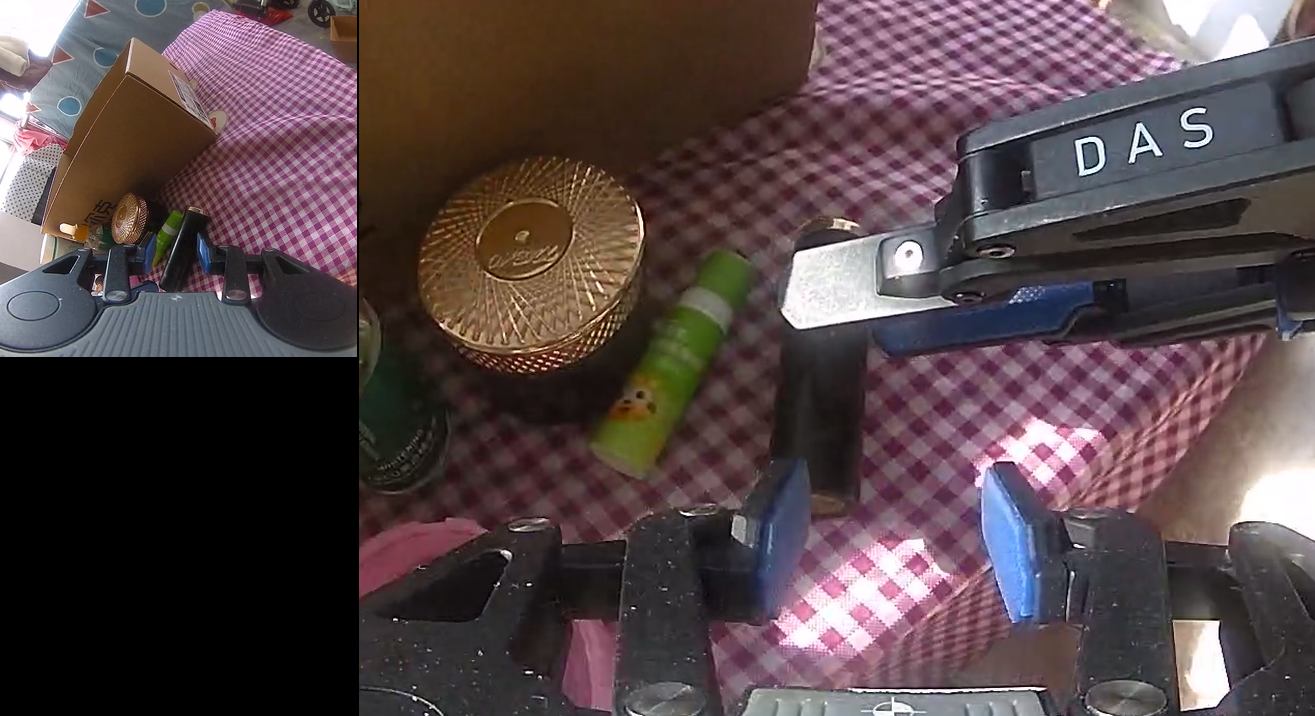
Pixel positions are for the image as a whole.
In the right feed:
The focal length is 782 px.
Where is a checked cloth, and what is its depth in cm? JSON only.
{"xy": [978, 27], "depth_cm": 29.5}
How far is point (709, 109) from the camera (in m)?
0.235
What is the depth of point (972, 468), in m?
0.191
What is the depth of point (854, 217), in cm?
22.9
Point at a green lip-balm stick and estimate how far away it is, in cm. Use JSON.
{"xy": [677, 363], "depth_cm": 18.0}
